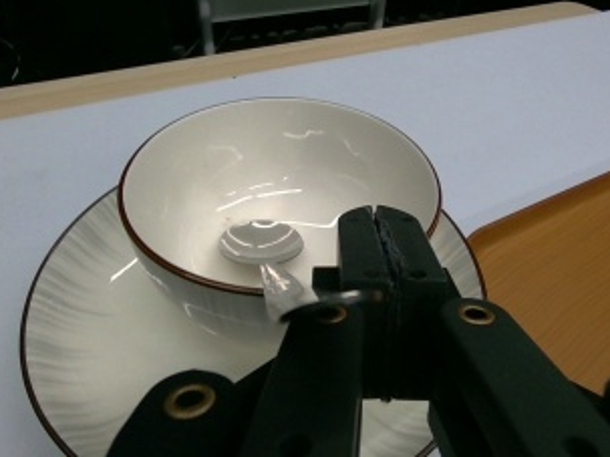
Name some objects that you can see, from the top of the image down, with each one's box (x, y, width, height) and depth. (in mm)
- white bowl: [119, 99, 322, 195]; 209 mm
- white plate: [20, 191, 463, 266]; 177 mm

